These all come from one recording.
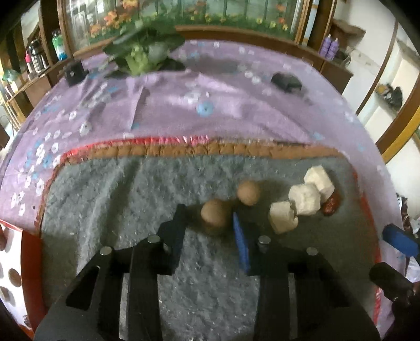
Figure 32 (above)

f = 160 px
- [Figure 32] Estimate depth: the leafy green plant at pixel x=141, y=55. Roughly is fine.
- roughly 21 cm
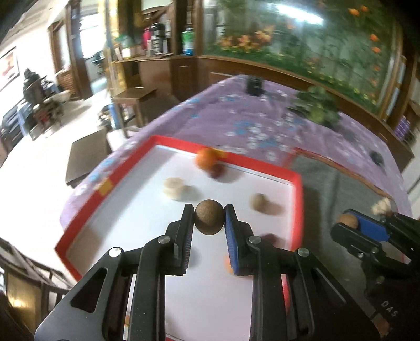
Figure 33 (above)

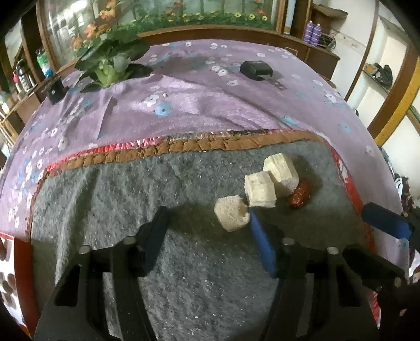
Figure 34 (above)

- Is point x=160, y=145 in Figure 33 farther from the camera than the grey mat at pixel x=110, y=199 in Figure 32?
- yes
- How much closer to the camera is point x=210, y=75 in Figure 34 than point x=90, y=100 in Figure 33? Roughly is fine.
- 211 cm
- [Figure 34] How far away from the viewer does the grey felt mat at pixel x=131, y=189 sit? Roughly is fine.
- roughly 13 cm
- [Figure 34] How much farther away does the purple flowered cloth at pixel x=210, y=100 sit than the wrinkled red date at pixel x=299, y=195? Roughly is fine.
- roughly 7 cm
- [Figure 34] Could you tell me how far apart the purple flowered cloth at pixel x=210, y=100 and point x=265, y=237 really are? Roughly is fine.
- roughly 17 cm
